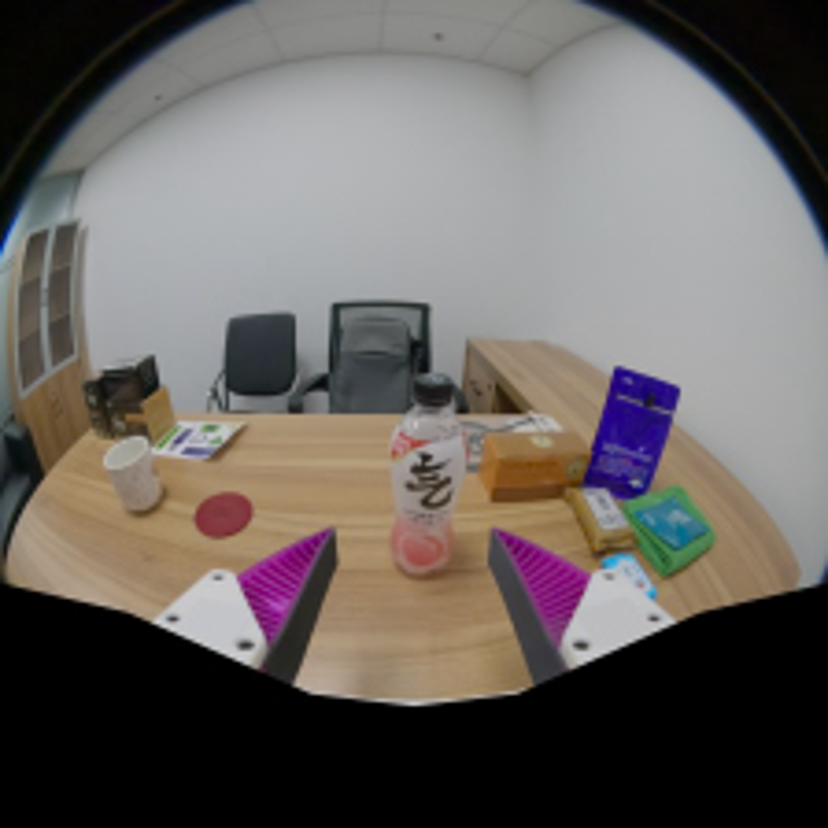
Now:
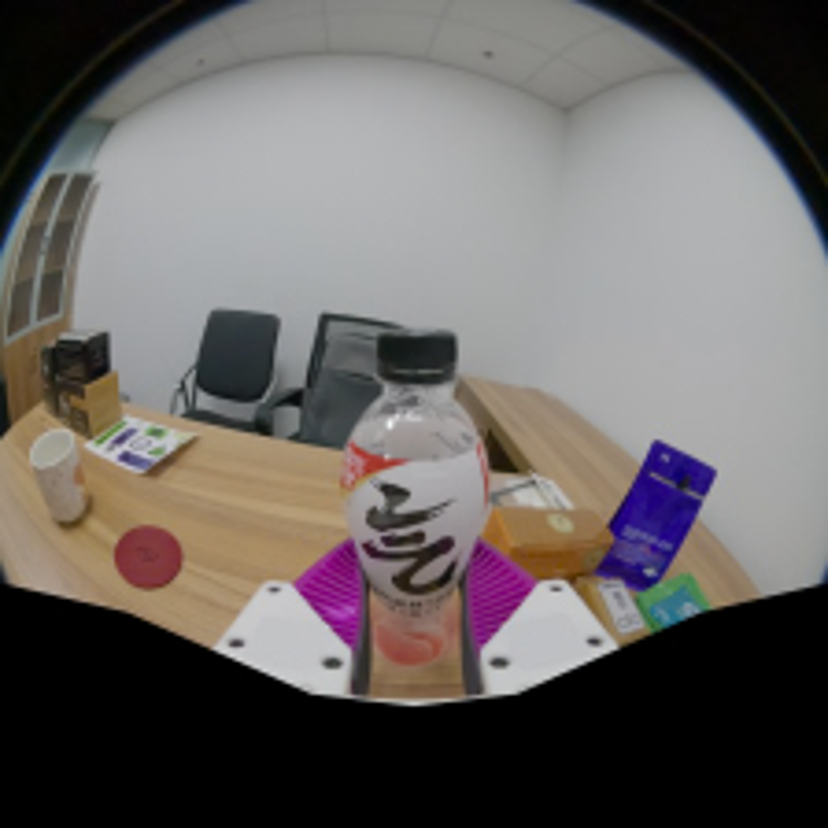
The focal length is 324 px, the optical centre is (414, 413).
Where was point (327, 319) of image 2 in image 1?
[338, 308]
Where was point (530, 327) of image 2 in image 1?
[528, 284]
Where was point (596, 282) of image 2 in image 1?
[581, 234]
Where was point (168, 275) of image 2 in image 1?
[179, 295]
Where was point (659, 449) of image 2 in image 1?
[622, 374]
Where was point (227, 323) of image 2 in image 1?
[246, 328]
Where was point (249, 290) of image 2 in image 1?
[260, 294]
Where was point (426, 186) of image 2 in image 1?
[407, 170]
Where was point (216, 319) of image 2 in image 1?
[235, 326]
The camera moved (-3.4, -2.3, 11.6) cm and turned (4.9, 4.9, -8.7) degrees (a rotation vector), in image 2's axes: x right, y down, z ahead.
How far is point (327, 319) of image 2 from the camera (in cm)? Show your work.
In image 1: (338, 308)
Lens distortion: small
With the camera's turn undone = (338, 308) rotated by (-4.9, -4.9, 8.7) degrees = (325, 324)
Shift in y = 324 - 319 = 5 px, too small to triangulate
Depth: about 118.1 cm
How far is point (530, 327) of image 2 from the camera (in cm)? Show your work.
In image 1: (528, 284)
Lens distortion: too large to triangulate
Depth: about 159.3 cm
